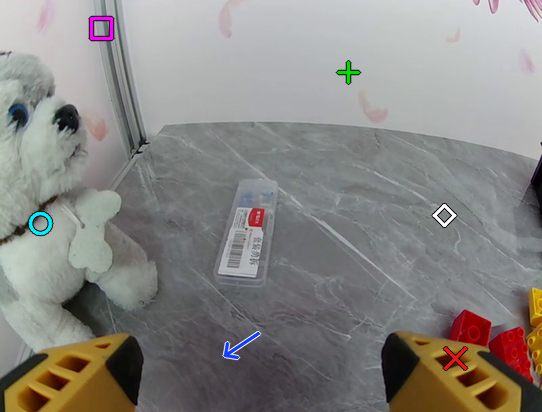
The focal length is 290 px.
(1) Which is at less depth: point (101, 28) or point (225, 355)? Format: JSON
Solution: {"answer": "point (225, 355)"}
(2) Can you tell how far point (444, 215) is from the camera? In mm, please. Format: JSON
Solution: {"answer_mm": 274}
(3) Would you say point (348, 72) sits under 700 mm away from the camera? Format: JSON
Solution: {"answer": true}
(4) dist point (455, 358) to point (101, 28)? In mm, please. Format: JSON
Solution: {"answer_mm": 522}
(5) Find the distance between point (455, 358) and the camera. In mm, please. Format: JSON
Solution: {"answer_mm": 64}
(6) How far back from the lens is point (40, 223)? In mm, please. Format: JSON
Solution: {"answer_mm": 127}
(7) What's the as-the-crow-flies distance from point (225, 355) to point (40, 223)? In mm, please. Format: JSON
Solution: {"answer_mm": 151}
